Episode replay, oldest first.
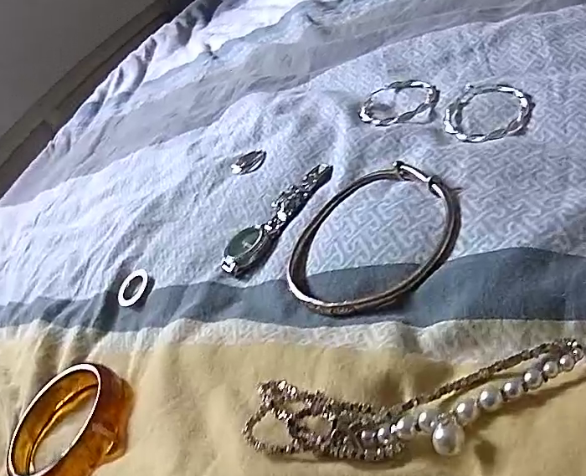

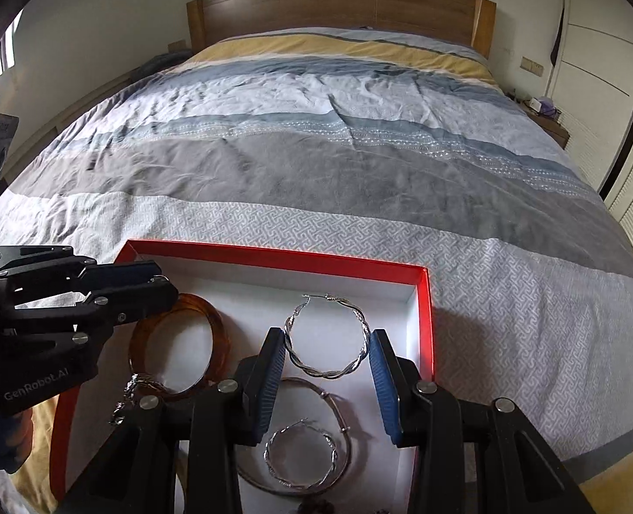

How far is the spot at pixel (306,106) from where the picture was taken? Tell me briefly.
Depth: 0.417 m.
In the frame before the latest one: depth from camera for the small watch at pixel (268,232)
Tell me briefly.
Roughly 0.238 m.
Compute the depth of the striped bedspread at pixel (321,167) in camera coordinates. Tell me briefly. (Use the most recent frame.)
Maybe 0.268 m.
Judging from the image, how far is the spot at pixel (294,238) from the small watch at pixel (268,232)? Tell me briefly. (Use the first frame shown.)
Approximately 0.020 m.
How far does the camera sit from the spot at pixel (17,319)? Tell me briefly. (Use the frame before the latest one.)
Close to 0.361 m.
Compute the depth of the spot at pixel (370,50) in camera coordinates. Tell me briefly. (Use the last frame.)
Approximately 0.862 m.
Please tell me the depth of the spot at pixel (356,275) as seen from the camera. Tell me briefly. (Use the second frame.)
Close to 0.150 m.
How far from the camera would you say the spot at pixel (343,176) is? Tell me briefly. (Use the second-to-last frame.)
0.232 m or so.
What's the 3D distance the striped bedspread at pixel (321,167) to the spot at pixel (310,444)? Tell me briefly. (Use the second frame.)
Straight line: 0.245 m.
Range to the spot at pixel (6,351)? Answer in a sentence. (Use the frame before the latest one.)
It's about 0.337 m away.
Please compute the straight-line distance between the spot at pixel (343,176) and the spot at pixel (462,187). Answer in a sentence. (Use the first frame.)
The distance is about 0.063 m.
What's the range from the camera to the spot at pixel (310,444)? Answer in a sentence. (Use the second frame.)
The spot at pixel (310,444) sits about 0.116 m away.
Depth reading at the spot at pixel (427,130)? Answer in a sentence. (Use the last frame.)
I'd estimate 0.348 m.
